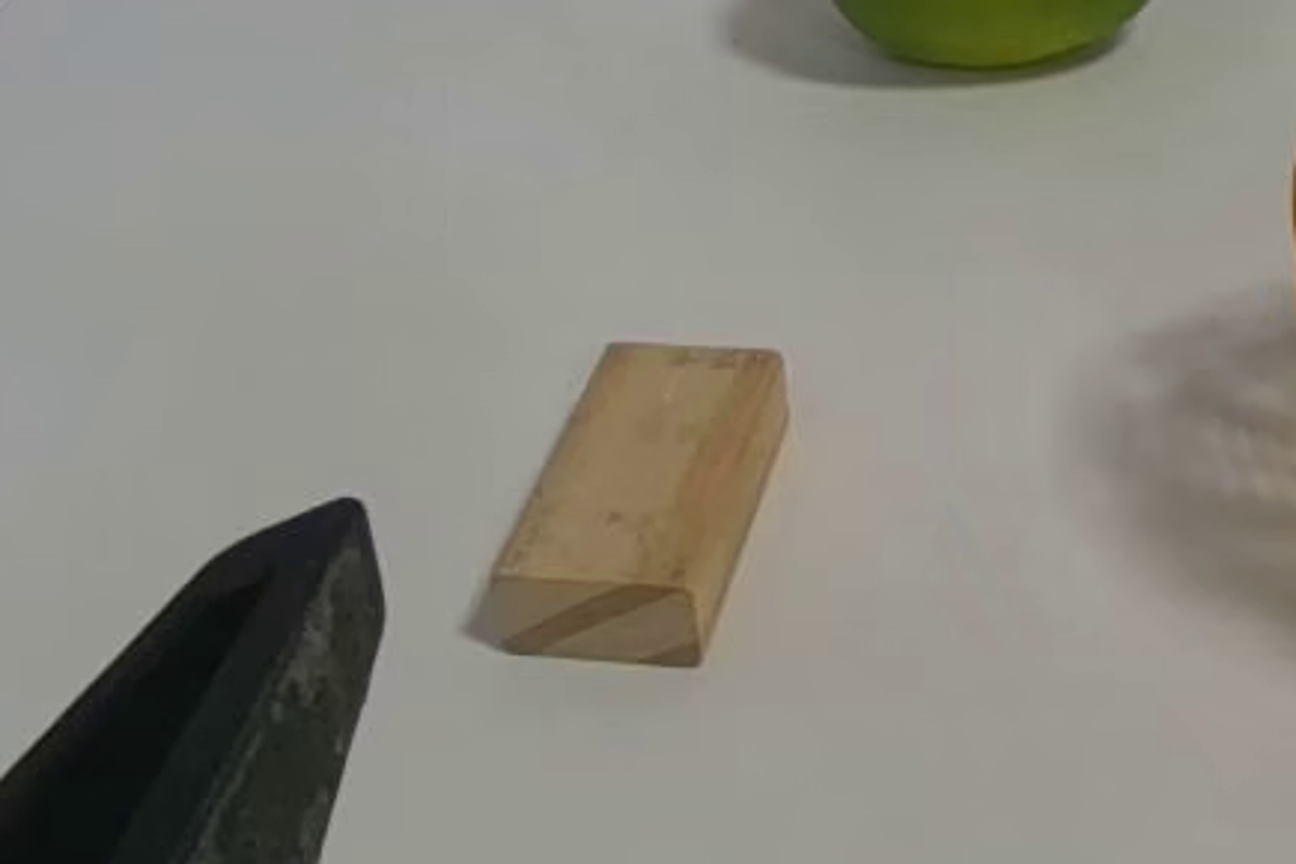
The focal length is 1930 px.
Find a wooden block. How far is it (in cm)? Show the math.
Location: (612, 573)
Edges: (547, 467), (743, 539)
Size in the image = √((743 - 547)² + (539 - 467)²) = 209 px
True size ≈ 3.2 cm
Depth = focal length · true size / size in the image = 1930 · 3.2 / 209 = 29.6 cm
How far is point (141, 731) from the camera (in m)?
0.10
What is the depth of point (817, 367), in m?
0.34
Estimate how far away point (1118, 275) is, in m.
0.36
